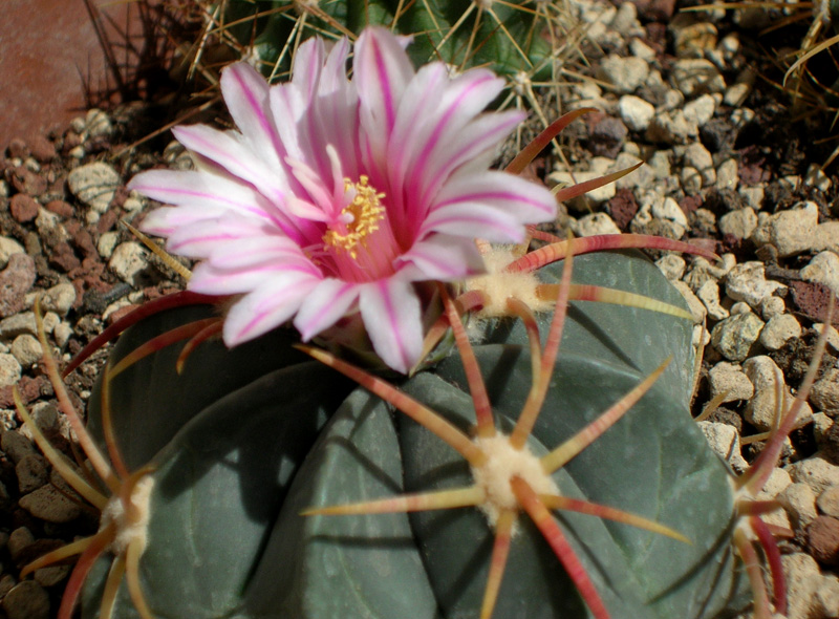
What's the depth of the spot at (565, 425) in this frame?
5.0 inches

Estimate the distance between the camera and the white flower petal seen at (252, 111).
5.3 inches

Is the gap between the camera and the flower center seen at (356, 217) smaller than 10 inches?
Yes

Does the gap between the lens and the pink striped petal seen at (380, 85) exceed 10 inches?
No

